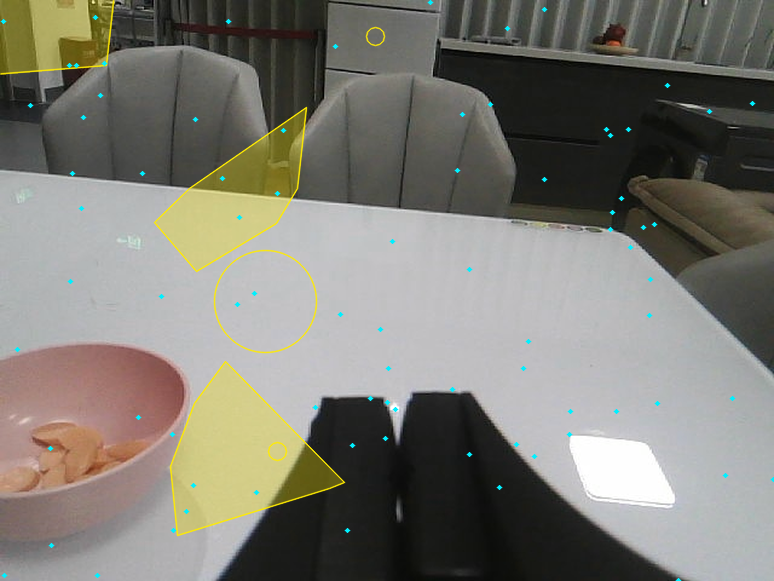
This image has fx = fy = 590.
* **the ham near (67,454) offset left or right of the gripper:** left by 18.9 cm
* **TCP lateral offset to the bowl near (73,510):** left by 14.8 cm
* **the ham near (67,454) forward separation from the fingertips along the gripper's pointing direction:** 19.2 cm
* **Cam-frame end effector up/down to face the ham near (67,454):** down
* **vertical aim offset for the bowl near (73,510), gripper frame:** down by 12.8 cm
